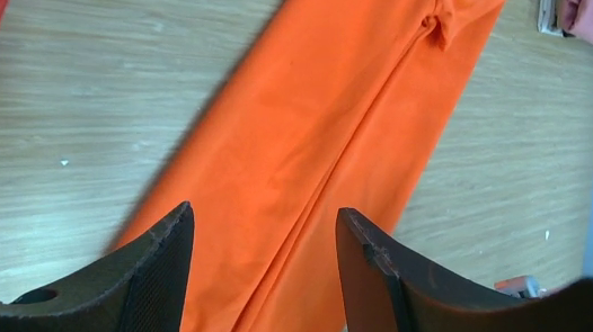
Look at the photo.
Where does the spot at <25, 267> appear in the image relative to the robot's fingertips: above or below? below
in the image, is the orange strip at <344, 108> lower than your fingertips no
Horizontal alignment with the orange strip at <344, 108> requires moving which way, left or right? right
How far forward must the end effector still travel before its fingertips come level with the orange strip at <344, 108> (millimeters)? 178 mm
